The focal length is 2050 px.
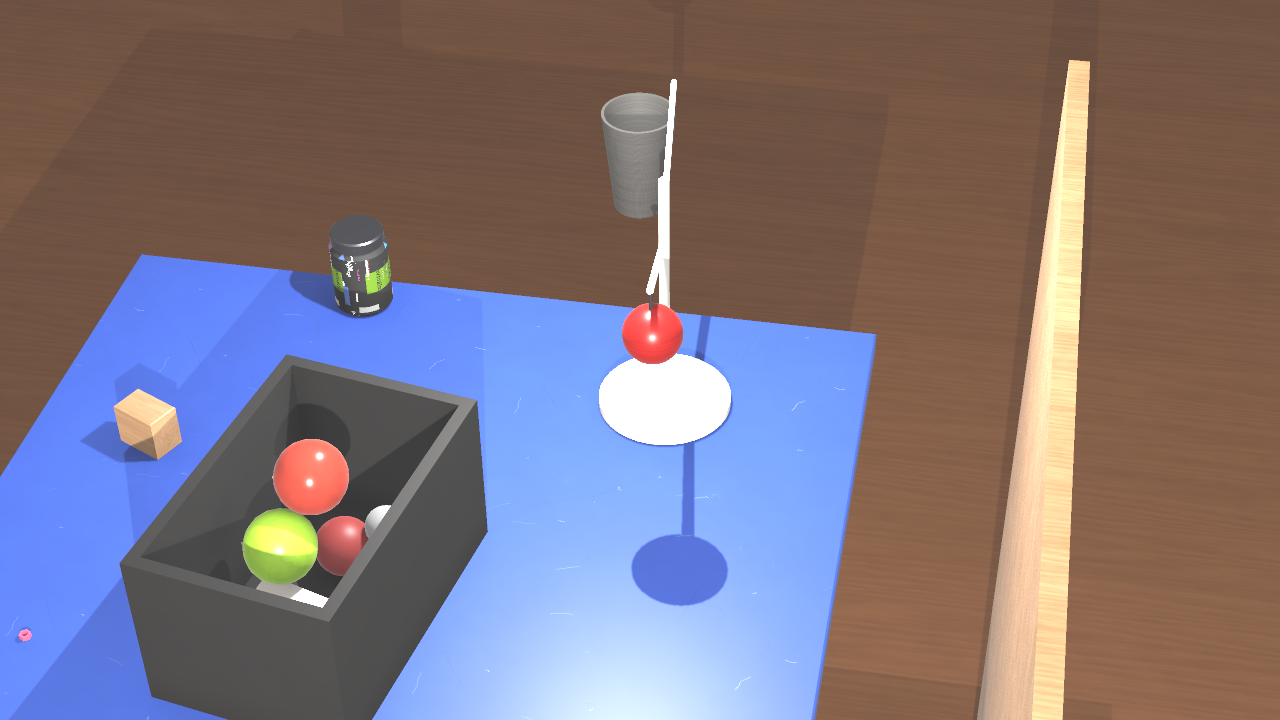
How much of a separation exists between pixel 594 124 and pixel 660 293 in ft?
7.405

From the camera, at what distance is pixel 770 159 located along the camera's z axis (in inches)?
164.34

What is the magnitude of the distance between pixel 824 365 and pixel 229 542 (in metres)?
0.674

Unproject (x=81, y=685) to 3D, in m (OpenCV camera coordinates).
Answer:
(-0.509, 0.296, 1.869)

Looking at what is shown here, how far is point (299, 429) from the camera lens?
200.0cm

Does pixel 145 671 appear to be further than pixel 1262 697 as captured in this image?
No

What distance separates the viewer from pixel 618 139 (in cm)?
207.3

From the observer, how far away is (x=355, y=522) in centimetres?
194.9

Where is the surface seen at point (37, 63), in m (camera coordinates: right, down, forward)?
(-1.320, -0.650, 4.498)

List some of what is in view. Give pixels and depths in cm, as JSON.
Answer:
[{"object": "jar", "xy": [360, 265], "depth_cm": 223.5}, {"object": "ball", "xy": [652, 333], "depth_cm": 185.5}]

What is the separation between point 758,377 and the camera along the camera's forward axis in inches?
86.49

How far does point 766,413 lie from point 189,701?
669 millimetres

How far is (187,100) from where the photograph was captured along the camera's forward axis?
4.373 metres

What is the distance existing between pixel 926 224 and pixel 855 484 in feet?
2.516

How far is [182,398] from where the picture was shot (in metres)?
2.181

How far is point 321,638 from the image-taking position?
171.2 centimetres

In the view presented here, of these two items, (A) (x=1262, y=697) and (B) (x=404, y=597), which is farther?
(A) (x=1262, y=697)

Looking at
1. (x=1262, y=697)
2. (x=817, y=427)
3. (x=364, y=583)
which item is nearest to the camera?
(x=364, y=583)
